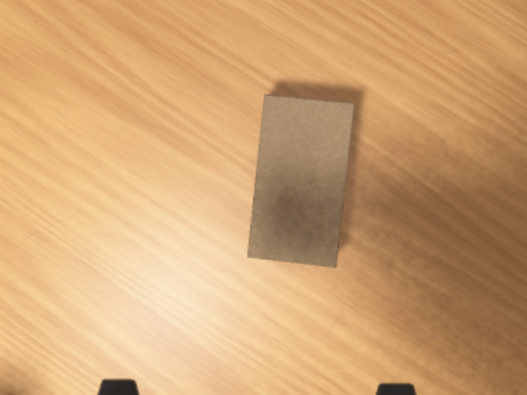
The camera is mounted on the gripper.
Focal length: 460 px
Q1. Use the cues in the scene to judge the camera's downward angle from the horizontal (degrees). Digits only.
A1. 86

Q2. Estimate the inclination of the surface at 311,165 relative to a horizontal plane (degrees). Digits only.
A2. 0

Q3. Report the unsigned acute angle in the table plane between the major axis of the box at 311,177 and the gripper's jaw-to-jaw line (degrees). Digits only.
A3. 84

